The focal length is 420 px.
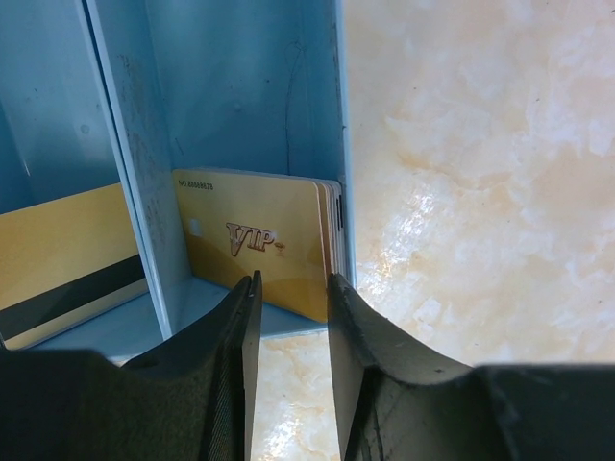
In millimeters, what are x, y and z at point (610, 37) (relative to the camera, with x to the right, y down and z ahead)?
(148, -94, 206)

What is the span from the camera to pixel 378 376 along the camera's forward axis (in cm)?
6.3

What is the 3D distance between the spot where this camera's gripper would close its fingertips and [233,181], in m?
0.052

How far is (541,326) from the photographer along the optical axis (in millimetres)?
263

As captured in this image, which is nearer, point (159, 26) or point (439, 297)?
point (159, 26)

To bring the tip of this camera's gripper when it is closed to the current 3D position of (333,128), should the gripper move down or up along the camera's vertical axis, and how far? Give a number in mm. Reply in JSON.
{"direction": "up", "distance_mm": 59}

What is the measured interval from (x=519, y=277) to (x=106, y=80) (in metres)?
0.236

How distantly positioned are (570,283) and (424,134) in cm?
13.4

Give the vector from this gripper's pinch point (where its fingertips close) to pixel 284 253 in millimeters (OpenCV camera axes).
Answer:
(-4, -10, 17)

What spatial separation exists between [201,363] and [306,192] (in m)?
0.093

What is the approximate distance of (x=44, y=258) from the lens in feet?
0.539

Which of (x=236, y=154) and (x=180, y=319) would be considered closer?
(x=180, y=319)

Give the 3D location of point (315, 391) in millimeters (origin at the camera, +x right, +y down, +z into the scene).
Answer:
(5, 103, 265)

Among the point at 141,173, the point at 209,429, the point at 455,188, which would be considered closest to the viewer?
the point at 209,429

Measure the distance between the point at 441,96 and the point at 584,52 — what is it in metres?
0.073

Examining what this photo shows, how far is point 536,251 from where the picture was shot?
243 millimetres

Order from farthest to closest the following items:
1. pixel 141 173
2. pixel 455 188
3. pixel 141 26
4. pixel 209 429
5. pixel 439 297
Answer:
1. pixel 439 297
2. pixel 455 188
3. pixel 141 26
4. pixel 141 173
5. pixel 209 429

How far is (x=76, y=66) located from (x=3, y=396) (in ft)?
0.665

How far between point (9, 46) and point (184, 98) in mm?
82

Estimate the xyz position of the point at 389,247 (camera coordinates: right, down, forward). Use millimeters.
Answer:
(46, 9, 234)

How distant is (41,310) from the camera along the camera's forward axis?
0.167 m

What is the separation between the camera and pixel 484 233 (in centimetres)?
23.7

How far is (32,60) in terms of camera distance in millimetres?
188

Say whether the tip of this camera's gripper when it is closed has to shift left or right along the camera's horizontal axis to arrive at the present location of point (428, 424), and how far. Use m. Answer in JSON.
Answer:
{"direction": "right", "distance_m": 0.020}

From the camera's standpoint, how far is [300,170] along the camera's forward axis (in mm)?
215

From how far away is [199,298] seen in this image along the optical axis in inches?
7.47

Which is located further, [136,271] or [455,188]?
[455,188]
